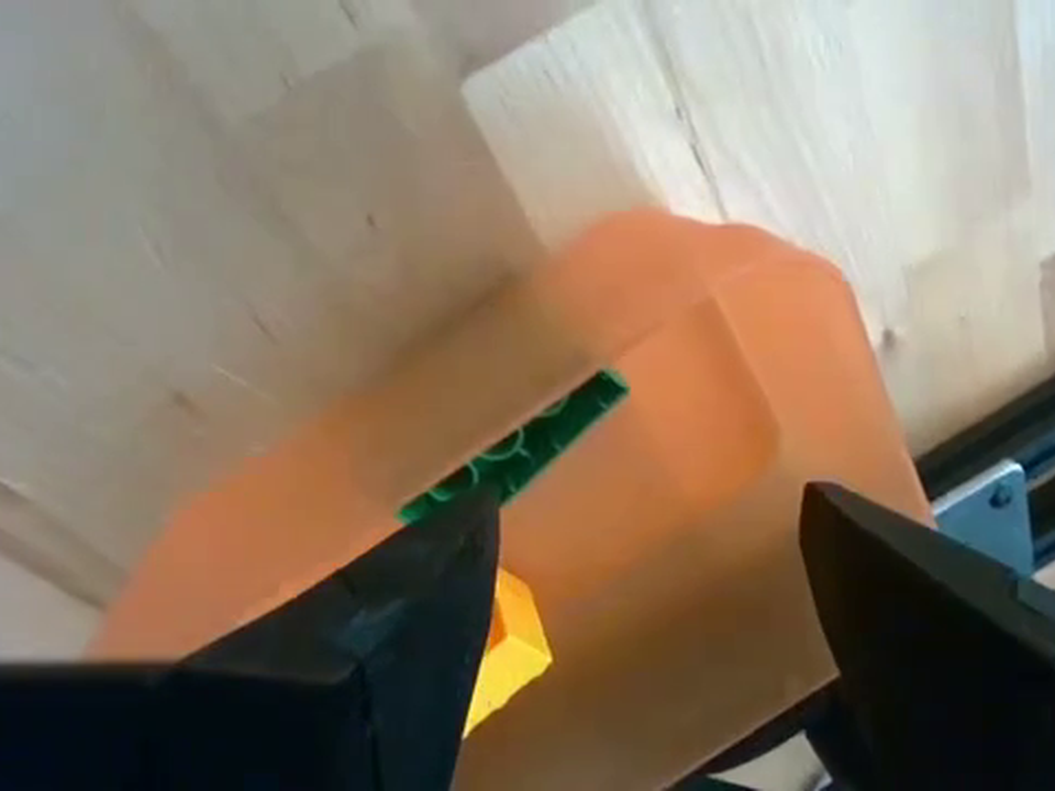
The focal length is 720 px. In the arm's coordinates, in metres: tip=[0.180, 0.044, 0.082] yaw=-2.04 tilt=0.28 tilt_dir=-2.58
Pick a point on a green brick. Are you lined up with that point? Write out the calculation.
Green brick: at (530, 447)
Spot straight below the gripper: (552, 301)
Offset right in the picture ≈ -0.012 m
Offset up in the picture ≈ -0.022 m
Picture right, in the arm's axes = (cos(yaw), sin(yaw)) = (cos(-2.04), sin(-2.04)) = (-0.452, -0.892)
Picture up, in the arm's axes = (-sin(yaw), cos(yaw)) = (0.892, -0.452)
Move = offset right × picture right + offset up × picture up = -0.012 × (-0.452, -0.892) + (-0.022) × (0.892, -0.452) = (-0.014, 0.021) m
Target = tip + move = (0.180, 0.044) + (-0.014, 0.021) = (0.166, 0.065) m
Length of the move = √((-0.014)² + 0.021²) = 0.025 m
Lined up (within 0.02 m)? 0.025 ≥ 0.02, so no
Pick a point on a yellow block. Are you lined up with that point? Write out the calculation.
Yellow block: at (508, 638)
Spot straight below the gripper: (552, 301)
Offset right in the picture ≈ -0.021 m
Offset up in the picture ≈ -0.086 m
Picture right, in the arm's axes = (cos(yaw), sin(yaw)) = (cos(-2.04), sin(-2.04)) = (-0.452, -0.892)
Picture up, in the arm's axes = (-sin(yaw), cos(yaw)) = (0.892, -0.452)
Move = offset right × picture right + offset up × picture up = -0.021 × (-0.452, -0.892) + (-0.086) × (0.892, -0.452) = (-0.067, 0.058) m
Target = tip + move = (0.180, 0.044) + (-0.067, 0.058) = (0.113, 0.102) m
Length of the move = √((-0.067)² + 0.058²) = 0.089 m
Lined up (within 0.02 m)? 0.089 ≥ 0.02, so no
